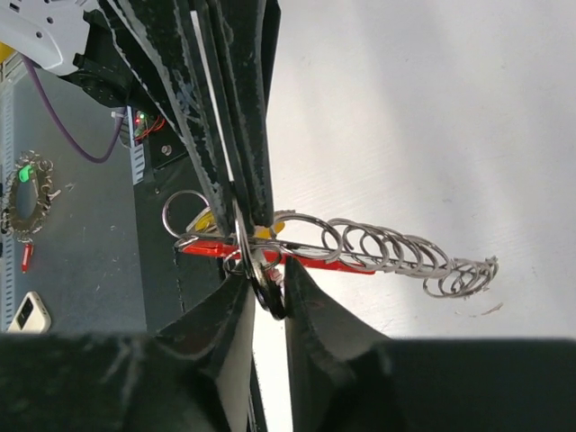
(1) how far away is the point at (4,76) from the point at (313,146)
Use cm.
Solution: As the crow flies, the point at (313,146) to the point at (4,76) is 79.8 centimetres.
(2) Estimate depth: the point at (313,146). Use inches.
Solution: In this image, the depth of the point at (313,146) is roughly 16.2 inches.
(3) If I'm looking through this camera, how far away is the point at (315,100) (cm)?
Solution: From the lens, the point at (315,100) is about 41.7 centimetres away.
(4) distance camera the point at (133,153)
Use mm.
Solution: The distance between the lens and the point at (133,153) is 555 millimetres.
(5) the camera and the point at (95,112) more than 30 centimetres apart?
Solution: Yes
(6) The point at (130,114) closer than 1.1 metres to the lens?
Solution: Yes
